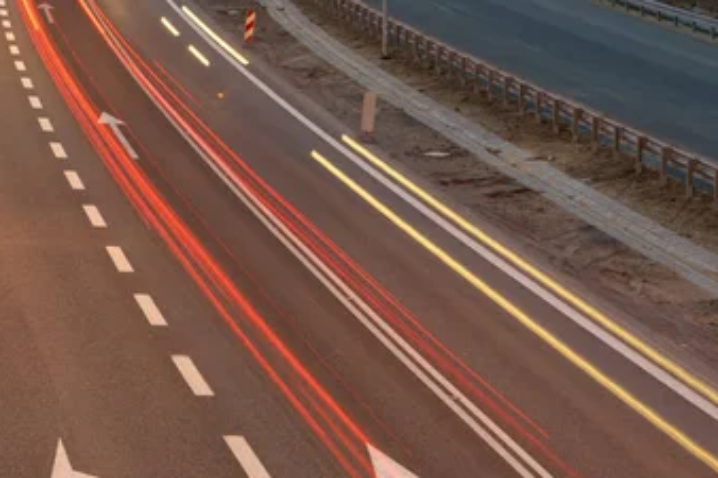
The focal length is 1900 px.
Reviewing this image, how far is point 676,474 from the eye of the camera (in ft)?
73.3

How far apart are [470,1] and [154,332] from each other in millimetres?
53200

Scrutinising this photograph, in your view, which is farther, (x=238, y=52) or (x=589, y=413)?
(x=238, y=52)

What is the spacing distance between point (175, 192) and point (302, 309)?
376 inches

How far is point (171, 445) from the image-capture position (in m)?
22.8

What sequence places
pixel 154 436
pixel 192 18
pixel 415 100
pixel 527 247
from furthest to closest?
pixel 192 18
pixel 415 100
pixel 527 247
pixel 154 436

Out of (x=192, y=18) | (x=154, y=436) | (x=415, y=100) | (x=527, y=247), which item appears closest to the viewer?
(x=154, y=436)

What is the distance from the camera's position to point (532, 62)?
203 feet

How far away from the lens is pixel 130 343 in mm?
27209

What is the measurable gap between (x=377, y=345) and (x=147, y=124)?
20116 mm

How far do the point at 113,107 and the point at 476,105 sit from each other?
385 inches

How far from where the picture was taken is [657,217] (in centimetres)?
3749

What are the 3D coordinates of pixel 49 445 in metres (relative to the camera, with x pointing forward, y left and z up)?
(22.55, 3.69, -2.46)

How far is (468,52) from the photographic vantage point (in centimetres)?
6344

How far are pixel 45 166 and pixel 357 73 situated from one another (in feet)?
59.2

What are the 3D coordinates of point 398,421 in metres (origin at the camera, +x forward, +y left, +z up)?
(24.00, -0.50, -2.30)

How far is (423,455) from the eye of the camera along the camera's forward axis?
2266cm

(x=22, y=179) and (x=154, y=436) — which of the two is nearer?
(x=154, y=436)

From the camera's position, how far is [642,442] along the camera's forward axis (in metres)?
23.5

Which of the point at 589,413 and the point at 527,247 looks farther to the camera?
the point at 527,247

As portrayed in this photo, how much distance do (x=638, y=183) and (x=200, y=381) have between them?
56.7 feet

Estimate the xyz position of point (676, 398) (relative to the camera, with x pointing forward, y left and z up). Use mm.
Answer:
(25551, -4241, -2130)

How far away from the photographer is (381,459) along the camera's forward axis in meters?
22.4
